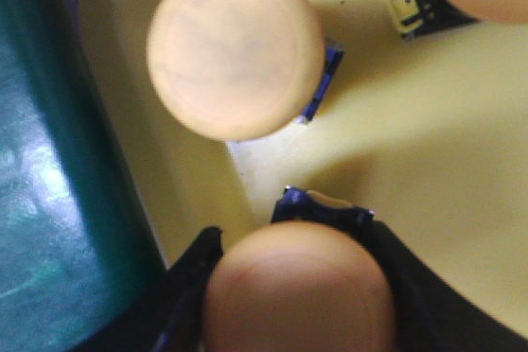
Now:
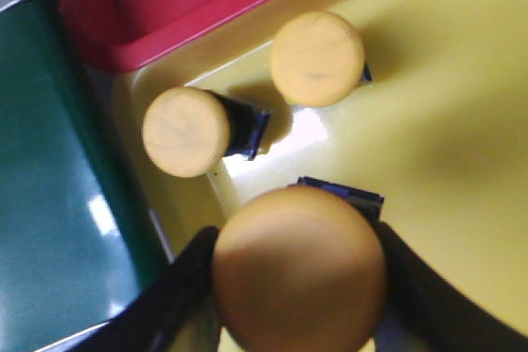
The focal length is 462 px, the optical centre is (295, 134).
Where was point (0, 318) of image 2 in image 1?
out of view
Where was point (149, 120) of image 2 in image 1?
[162, 24]
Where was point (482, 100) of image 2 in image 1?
out of view
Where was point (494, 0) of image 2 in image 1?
out of view
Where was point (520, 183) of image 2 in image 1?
out of view
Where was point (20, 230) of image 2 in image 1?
out of view
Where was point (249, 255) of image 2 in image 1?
moved
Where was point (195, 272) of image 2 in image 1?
on the gripper
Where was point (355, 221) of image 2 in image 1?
moved
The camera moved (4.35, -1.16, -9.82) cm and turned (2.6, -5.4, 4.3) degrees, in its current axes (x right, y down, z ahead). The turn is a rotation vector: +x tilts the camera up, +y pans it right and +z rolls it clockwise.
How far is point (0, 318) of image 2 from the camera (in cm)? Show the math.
In image 1: out of view, so can't triangulate
Estimated depth ~ 22.9 cm
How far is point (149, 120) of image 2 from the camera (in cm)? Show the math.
In image 1: (162, 24)
Lens distortion: small
With the camera's turn undone = (162, 24) rotated by (-2.6, 5.4, -4.3) degrees = (202, 56)
Parallax in y = 56 - 120 = -64 px
Pixels from centre = 56 - 134 = -78 px
Depth = (focal length * move down - pixels from centre * move ahead) / parallax = (462 * (-1.16) - (-78) * (-9.82)) / (-64) = (-535.92 - 765.96) / (-64) = -1301.88 / (-64) = 20.3 cm
